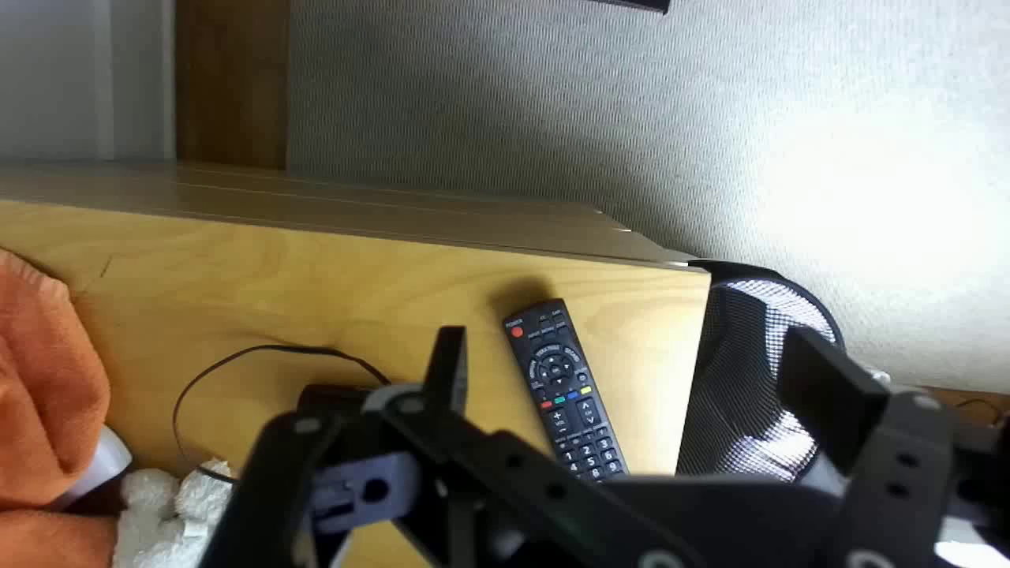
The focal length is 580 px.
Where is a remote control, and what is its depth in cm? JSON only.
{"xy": [561, 386], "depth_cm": 44.2}
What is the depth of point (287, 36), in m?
1.107
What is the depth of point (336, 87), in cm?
112.5
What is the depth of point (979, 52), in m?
1.108
